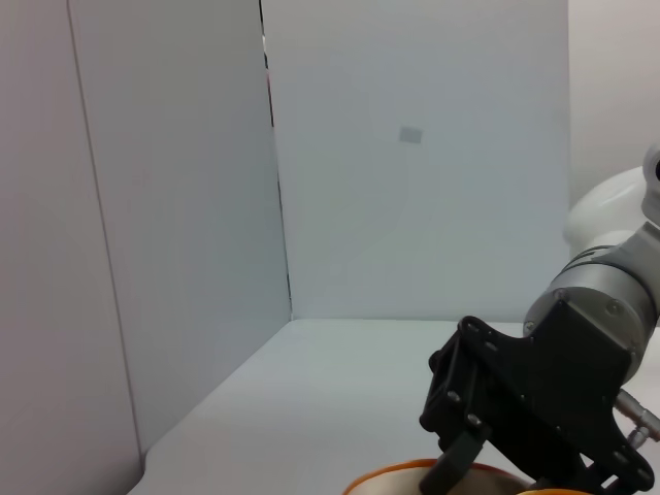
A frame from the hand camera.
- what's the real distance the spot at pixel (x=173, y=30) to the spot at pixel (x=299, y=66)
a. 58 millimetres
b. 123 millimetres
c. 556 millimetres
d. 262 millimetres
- d
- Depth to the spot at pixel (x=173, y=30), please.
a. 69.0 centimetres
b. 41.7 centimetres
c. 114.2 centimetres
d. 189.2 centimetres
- a
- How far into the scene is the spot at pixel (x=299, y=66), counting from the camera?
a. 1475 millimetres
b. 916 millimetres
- b
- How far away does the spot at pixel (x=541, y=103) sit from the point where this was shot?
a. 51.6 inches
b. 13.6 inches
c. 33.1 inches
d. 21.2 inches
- c
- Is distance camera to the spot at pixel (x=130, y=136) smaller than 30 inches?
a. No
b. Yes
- b
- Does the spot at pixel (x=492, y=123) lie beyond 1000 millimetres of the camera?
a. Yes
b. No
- b
